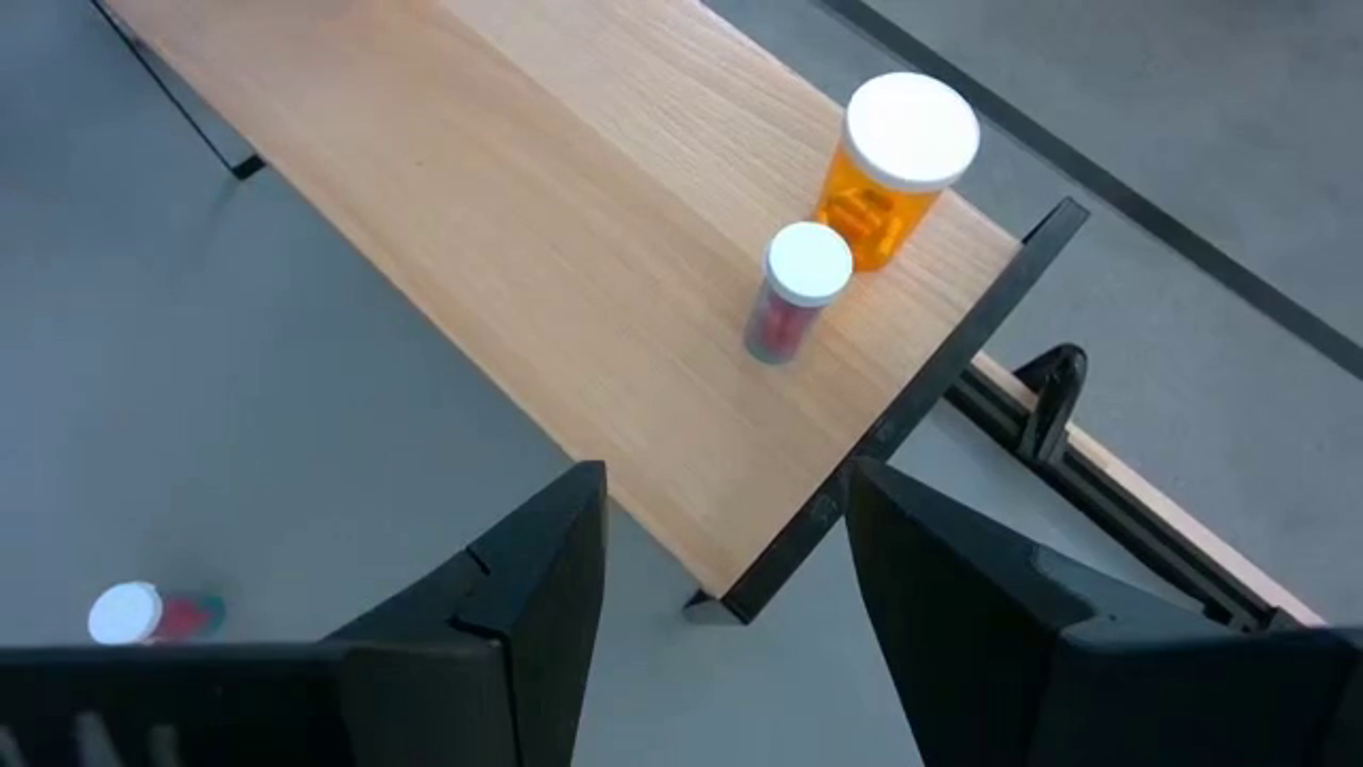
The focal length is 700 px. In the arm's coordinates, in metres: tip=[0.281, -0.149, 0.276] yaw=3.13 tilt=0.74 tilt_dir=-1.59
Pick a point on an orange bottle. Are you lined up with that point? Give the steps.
Orange bottle: pixel (906, 158)
Spot straight below the gripper: (700, 584)
Error right in the picture ~ 0.064 m
Error up in the picture ~ 0.126 m
Picture right, in the arm's axes = (cos(yaw), sin(yaw)) = (cos(3.13), sin(3.13)) = (-1.000, 0.012)
Picture up, in the arm's axes = (-sin(yaw), cos(yaw)) = (-0.012, -1.000)
Move = error right * picture right + error up * picture up = 0.064 * (-1.000, 0.012) + 0.126 * (-0.012, -1.000) = (-0.066, -0.125) m
Goal = tip + move = (0.281, -0.149) + (-0.066, -0.125) = (0.215, -0.274) m
Distance to move = sqrt((-0.066)**2 + (-0.125)**2) = 0.141 m
Lined up (within 0.02 m)? 0.141 >= 0.02, so no
